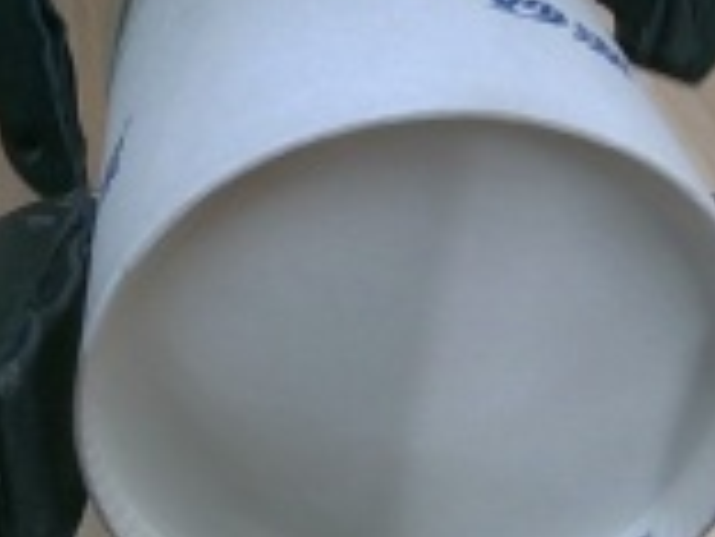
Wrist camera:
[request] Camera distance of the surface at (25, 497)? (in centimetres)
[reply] Approximately 7.3 centimetres.
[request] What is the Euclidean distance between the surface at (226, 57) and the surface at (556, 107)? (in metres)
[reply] Looks like 0.026 metres.
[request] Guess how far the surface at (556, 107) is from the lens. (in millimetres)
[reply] That's 68 millimetres.
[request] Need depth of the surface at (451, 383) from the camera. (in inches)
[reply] 3.1 inches from the camera.
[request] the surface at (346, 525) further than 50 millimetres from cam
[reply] yes
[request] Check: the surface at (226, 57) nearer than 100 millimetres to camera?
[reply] yes
